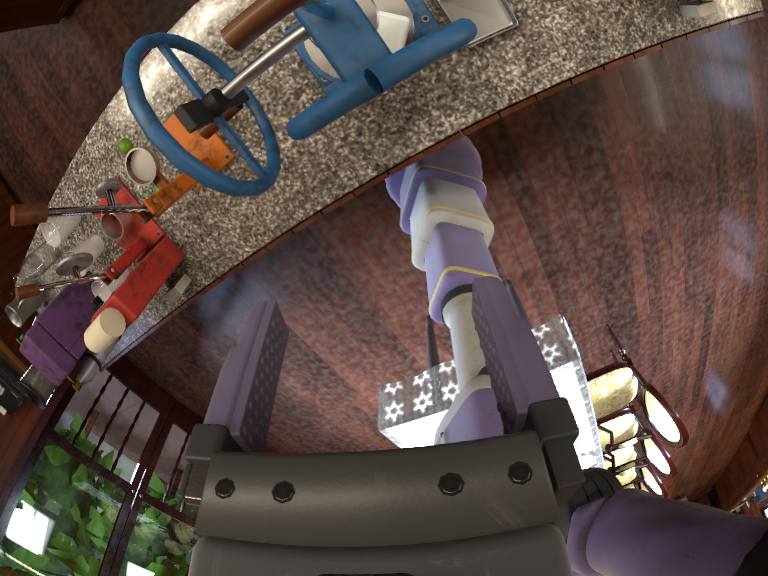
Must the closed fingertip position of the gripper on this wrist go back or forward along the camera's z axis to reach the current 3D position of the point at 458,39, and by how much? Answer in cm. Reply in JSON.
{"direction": "forward", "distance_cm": 13.0}

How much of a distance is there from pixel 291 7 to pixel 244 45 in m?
0.035

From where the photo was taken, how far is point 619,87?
1309 mm

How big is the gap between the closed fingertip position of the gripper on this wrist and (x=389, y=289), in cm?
193.9

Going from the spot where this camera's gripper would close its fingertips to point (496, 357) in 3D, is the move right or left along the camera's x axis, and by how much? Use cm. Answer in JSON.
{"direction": "right", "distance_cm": 3.5}

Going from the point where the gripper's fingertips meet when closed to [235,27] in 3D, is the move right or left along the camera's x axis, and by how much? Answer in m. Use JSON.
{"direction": "left", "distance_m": 0.079}

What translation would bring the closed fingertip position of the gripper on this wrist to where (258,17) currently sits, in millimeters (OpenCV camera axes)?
(-65, -154, 22)

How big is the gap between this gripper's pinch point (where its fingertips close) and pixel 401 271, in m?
1.869

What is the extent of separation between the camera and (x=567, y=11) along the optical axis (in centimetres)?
51.8

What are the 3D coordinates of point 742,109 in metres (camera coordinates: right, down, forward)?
(2.102, -1.047, 1.206)

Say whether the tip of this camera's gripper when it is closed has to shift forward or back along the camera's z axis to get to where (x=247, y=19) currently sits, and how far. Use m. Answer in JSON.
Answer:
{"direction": "forward", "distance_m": 0.022}

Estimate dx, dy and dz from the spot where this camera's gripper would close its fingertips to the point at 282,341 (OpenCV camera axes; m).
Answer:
(-0.033, 0.012, -0.005)

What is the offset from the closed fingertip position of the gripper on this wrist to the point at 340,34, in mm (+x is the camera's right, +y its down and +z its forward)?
(-33, -218, 122)

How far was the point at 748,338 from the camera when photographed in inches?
90.42

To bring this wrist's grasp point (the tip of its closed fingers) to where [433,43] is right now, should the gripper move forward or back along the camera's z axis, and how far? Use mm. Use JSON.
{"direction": "forward", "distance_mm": 126}

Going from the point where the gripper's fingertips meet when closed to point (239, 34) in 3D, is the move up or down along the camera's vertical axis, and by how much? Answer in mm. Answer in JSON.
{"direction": "up", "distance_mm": 147}

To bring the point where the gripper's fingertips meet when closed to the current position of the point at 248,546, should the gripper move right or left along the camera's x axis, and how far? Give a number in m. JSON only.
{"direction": "left", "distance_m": 0.021}

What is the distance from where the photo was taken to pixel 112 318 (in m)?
0.644

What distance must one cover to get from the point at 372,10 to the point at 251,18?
21.3 centimetres
